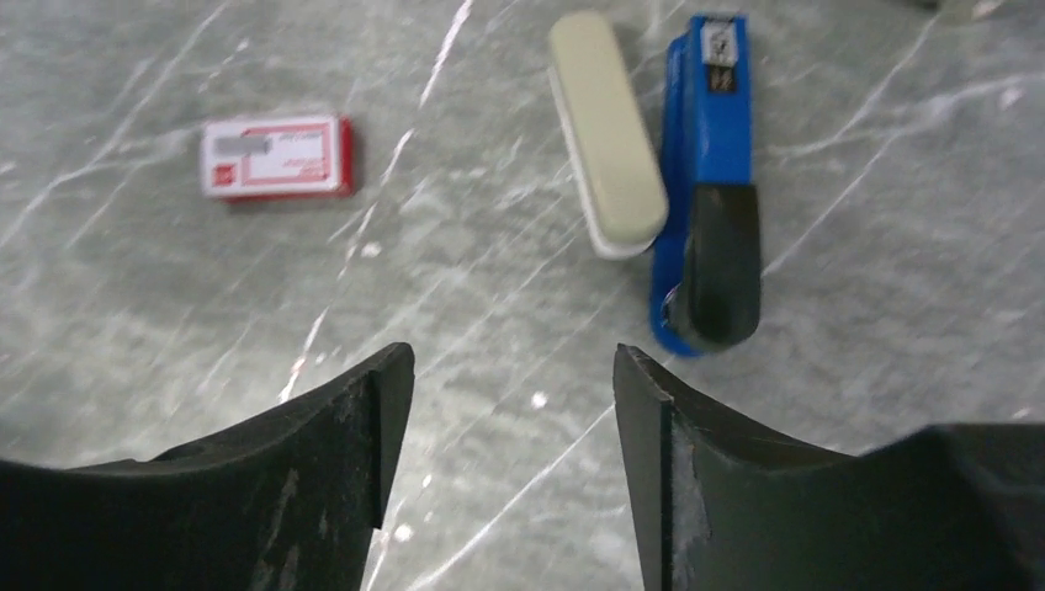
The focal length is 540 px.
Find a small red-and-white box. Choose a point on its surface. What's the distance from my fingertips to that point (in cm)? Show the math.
Where the fingertips would meet: pixel (511, 360), depth ≈ 14.9 cm
Small red-and-white box: pixel (281, 156), depth ≈ 25.7 cm
Forward = object depth − fingertip depth = 25.7 − 14.9 = 10.8 cm
Right of the fingertips ≈ -11.5 cm
Down from the fingertips ≈ -8.4 cm
Distance = √(forward² + right² + down²) = √(10.8² + (-11.5)² + (-8.4)²) = 17.9 cm
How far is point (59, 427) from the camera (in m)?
0.278
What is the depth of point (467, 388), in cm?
26.4
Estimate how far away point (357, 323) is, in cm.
26.9
